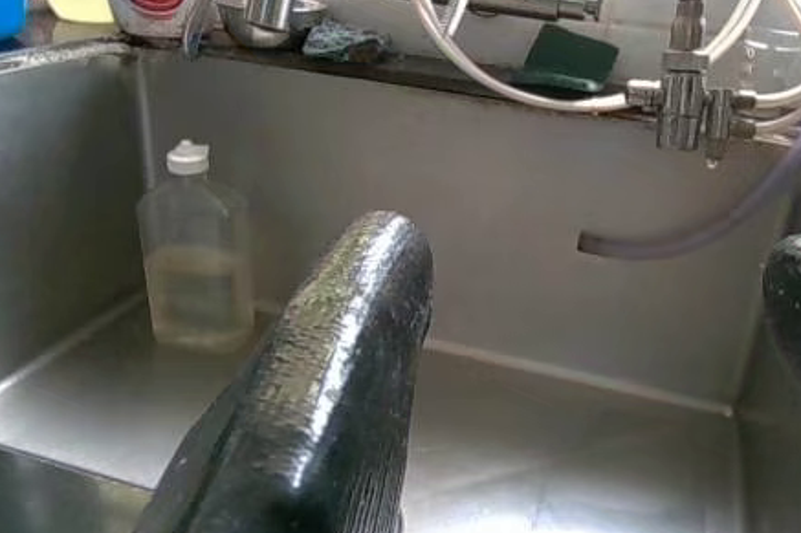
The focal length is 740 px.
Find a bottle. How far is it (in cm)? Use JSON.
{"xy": [197, 250], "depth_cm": 56.8}
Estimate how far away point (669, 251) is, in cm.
53.6
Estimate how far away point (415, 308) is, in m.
0.086
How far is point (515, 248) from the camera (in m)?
0.572
